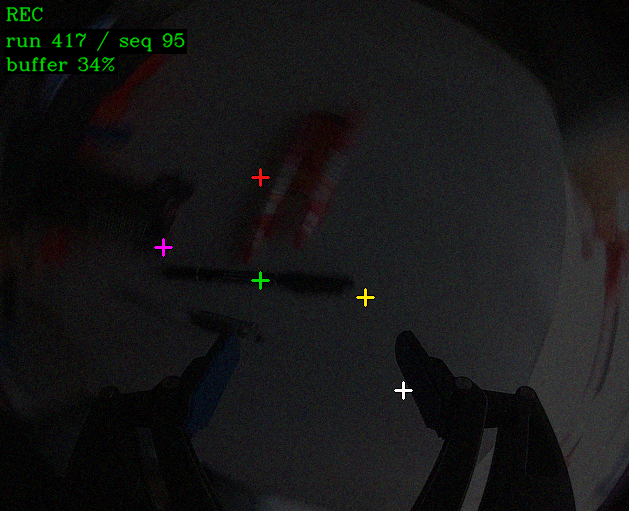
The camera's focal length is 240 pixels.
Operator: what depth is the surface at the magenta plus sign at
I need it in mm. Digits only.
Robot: 160
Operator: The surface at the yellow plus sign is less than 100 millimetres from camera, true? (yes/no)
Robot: No.
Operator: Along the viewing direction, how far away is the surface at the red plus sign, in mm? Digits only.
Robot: 167
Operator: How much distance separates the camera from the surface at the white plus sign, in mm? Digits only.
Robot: 160
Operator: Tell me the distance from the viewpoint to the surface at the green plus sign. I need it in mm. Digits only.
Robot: 161
